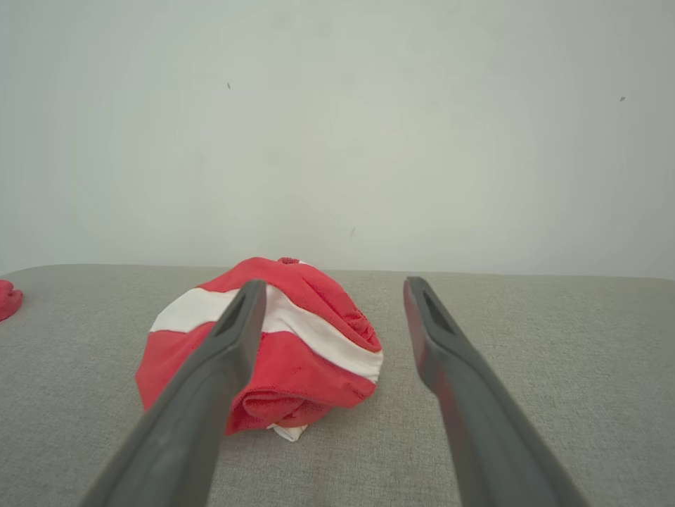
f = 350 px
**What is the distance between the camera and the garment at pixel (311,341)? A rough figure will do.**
21 cm

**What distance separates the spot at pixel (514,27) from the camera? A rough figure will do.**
47 cm

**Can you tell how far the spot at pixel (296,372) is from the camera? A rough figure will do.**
19 cm

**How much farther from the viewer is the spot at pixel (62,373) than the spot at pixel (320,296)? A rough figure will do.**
8 cm

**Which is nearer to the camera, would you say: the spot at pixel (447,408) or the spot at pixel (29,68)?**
the spot at pixel (447,408)

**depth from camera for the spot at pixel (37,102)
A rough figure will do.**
66 cm

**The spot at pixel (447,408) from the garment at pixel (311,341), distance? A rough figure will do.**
14 cm

